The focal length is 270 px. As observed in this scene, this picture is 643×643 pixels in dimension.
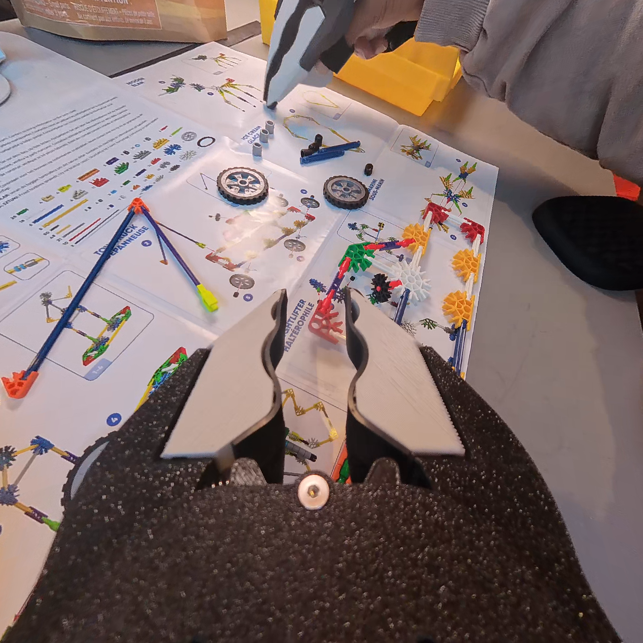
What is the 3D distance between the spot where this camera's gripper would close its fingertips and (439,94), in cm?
38.1

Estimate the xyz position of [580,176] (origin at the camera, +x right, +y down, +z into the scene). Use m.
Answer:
(0.374, -0.209, 0.389)

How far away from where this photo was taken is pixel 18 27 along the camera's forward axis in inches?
12.01

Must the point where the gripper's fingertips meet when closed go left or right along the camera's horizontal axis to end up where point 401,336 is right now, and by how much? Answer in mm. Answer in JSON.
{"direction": "right", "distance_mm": 30}

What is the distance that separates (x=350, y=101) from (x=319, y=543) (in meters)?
0.465

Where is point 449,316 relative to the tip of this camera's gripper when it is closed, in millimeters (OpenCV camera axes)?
(107, 11, 73)

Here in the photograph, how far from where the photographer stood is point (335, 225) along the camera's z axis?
251 millimetres

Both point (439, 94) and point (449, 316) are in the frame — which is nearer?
point (449, 316)

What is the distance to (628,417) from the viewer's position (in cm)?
21.1

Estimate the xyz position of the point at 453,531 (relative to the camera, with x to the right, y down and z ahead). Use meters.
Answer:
(0.023, 0.037, 0.047)

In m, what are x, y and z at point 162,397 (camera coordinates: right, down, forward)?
(-0.045, 0.021, 0.076)

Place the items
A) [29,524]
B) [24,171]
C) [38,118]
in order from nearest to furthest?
[29,524] → [24,171] → [38,118]

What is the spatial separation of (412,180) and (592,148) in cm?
17.8

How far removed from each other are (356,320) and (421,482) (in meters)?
0.066

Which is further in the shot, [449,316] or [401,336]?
[449,316]

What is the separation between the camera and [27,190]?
20.5 cm

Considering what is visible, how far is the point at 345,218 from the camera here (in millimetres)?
258

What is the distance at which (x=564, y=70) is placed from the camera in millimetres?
239

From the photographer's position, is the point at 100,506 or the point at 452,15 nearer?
the point at 100,506

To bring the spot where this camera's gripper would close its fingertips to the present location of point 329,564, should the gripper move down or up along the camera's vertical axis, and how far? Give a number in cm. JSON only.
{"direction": "down", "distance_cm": 5.3}

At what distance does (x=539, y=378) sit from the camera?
8.37 inches

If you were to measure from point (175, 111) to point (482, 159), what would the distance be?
37.7 centimetres

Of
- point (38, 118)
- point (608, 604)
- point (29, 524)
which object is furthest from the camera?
point (38, 118)

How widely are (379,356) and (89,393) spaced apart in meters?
0.163

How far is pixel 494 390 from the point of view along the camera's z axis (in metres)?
0.200

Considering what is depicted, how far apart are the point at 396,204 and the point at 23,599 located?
1.161ft

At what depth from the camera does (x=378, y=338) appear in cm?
10.1
